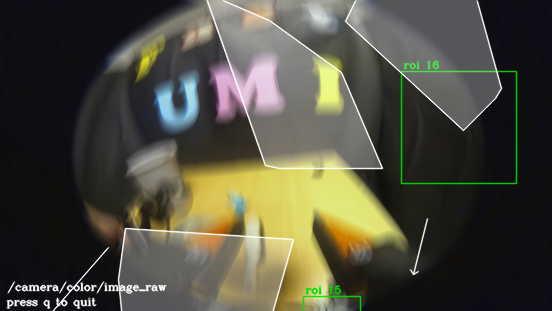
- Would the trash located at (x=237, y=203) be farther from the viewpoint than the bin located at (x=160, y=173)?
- Yes
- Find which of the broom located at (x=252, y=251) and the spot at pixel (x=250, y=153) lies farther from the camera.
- The spot at pixel (x=250, y=153)
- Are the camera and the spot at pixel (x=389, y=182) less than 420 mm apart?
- No
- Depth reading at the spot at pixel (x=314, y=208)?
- ~421 mm
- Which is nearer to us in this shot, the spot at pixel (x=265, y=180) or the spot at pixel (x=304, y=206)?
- The spot at pixel (x=304, y=206)
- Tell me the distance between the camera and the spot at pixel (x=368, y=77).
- ~518 mm
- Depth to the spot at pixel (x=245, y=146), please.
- ~701 mm
